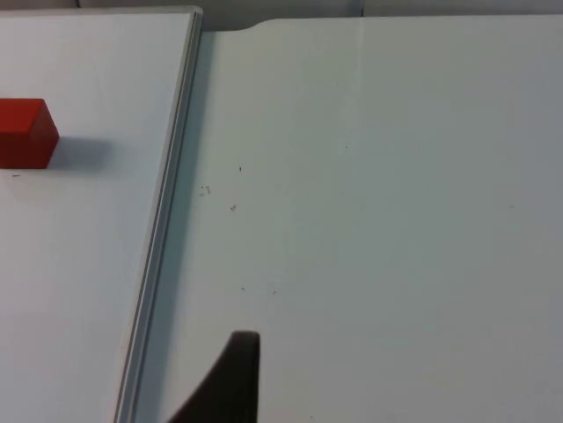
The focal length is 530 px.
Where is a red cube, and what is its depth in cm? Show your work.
Pixel: (25, 133)
Edges: (29, 99), (29, 168)
Size in the image = 168 - 99 = 69 px
Physical size: about 6.7 cm
Distance from the camera = focal length * physical size / size in the image = 530 * 6.7 / 69 = 51.5 cm
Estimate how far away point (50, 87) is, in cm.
62.9
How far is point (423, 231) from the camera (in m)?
0.489
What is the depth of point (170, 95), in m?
0.616
